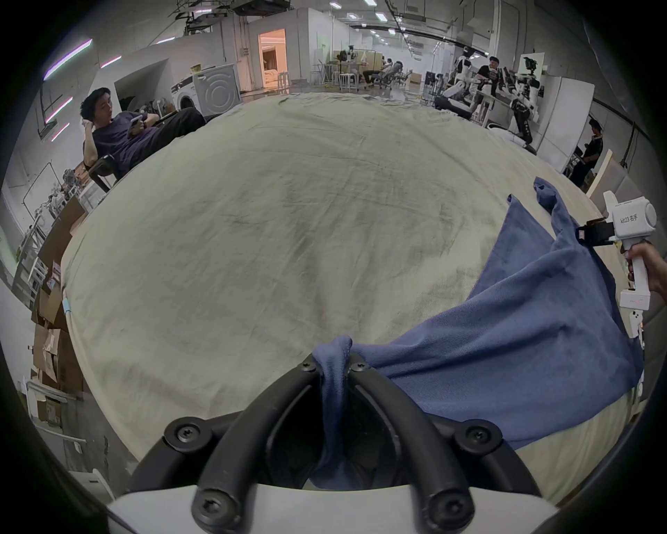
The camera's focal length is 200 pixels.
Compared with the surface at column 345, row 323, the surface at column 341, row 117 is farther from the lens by 25.8 cm.
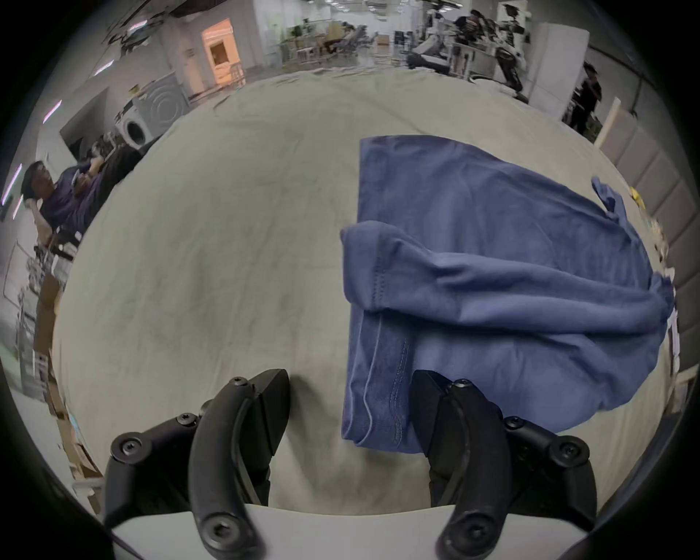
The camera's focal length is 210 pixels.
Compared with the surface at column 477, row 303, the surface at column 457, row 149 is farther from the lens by 7.5 cm.
